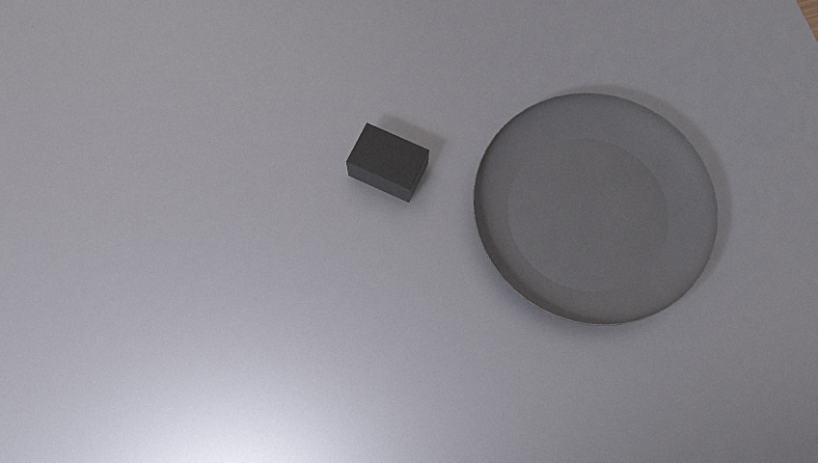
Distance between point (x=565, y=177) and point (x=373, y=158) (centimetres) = 21.2
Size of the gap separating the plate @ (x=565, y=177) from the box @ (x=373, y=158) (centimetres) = 5.3
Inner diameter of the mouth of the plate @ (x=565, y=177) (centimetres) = 25.3
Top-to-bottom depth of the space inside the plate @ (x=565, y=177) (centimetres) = 3.0
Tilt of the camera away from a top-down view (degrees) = 17
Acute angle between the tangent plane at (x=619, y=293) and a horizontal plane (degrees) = 16
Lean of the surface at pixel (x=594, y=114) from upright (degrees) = 62
